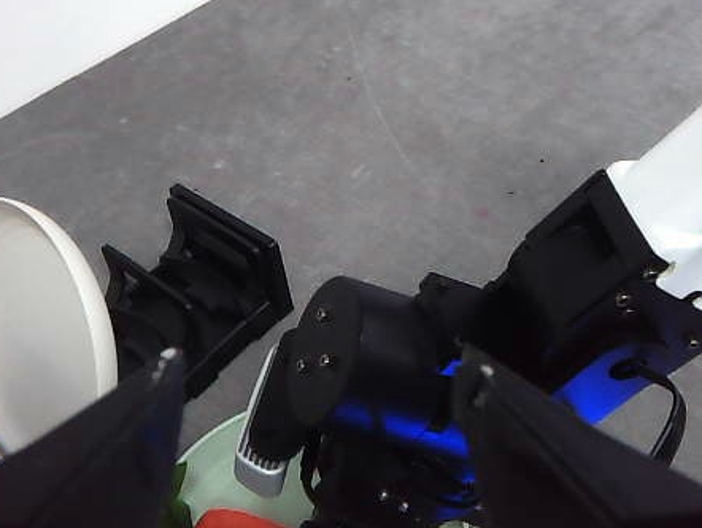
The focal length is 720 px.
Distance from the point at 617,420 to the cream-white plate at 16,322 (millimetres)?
408
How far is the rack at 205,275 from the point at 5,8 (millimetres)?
420
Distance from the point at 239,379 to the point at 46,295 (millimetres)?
151
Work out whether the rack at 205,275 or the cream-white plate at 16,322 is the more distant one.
rack
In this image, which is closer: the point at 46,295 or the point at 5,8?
point at 46,295
